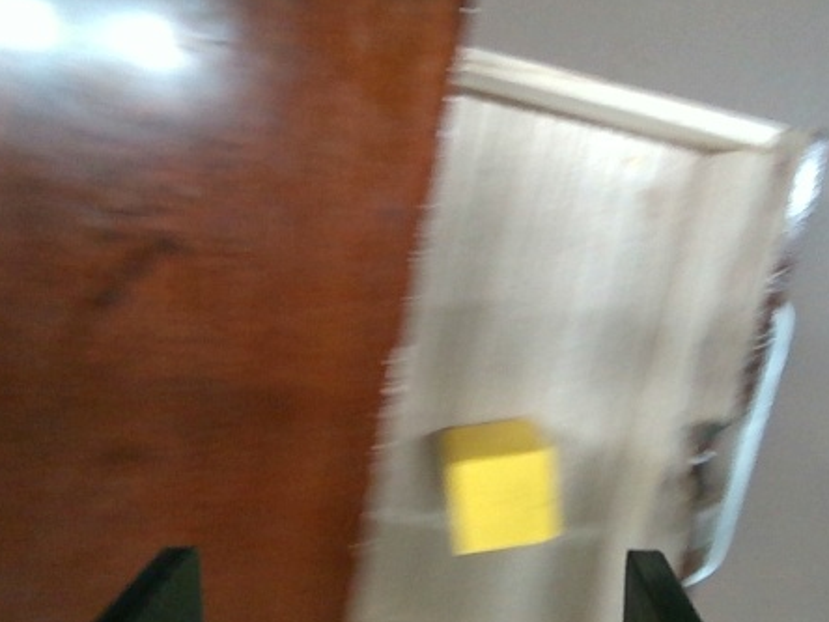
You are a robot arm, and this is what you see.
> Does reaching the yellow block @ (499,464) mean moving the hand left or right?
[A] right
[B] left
[A] right
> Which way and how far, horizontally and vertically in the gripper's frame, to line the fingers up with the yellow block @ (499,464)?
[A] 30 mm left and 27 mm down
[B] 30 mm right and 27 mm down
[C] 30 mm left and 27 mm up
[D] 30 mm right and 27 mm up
[B] 30 mm right and 27 mm down
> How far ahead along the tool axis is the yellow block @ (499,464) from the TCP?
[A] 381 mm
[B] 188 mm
[B] 188 mm
